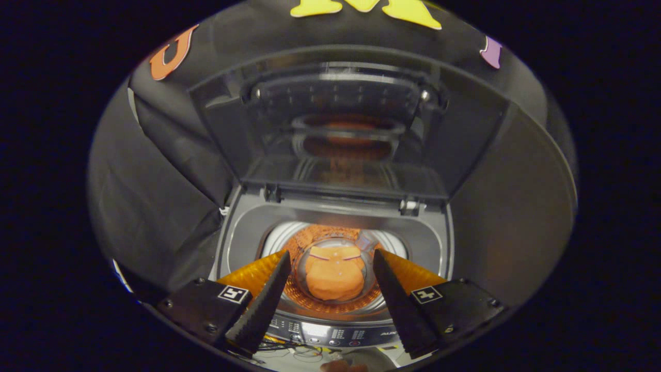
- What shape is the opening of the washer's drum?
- Round
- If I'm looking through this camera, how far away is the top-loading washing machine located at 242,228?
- 0.244 m
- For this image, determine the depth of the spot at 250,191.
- 0.253 m
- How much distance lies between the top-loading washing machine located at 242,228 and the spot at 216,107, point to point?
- 0.218 m
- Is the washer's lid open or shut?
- Open
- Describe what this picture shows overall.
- A wide-angle view looks down at a top-loading washing machine with an orange item in its drum. Two dark gripper fingers with orange parts reach in from the lower left and right. Behind the machine is a dark backdrop with colourful letters along the top.
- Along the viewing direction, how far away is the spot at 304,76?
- 0.108 m
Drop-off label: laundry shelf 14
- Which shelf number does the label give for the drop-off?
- The label gives laundry shelf 14.
